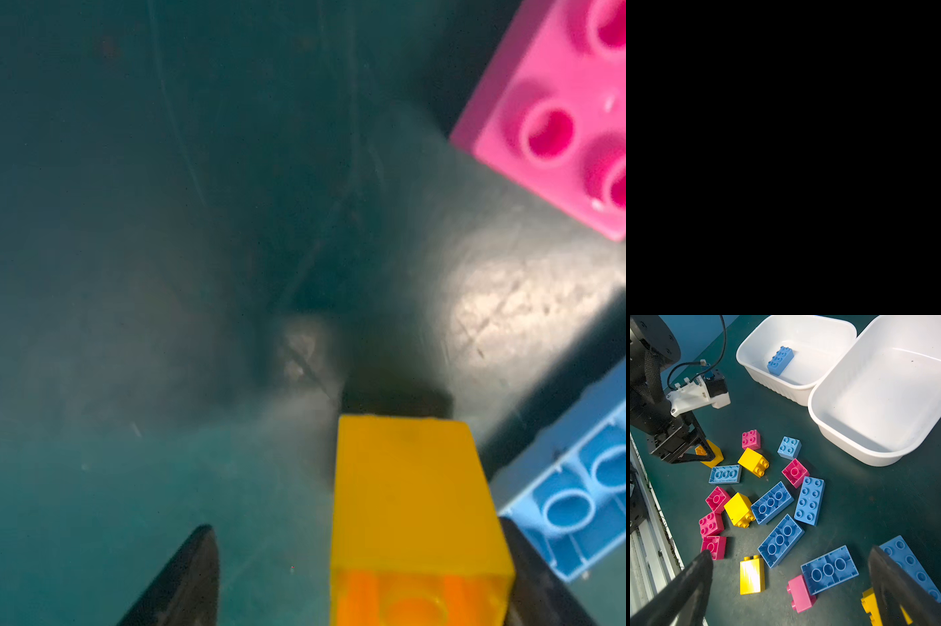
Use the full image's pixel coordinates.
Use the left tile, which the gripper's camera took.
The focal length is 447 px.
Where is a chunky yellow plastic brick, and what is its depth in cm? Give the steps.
Pixel: (413, 510)
Endpoints: (332, 529), (501, 531)
Size in pixels = sqrt((501 - 332)^2 + (531 - 529)^2) = 169 px
True size ≈ 3.1 cm
Distance = focal length * true size / size in pixels = 447 * 3.1 / 169 = 8.2 cm
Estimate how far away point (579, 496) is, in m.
0.117
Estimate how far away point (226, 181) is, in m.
0.093
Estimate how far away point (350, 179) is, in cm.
9.3
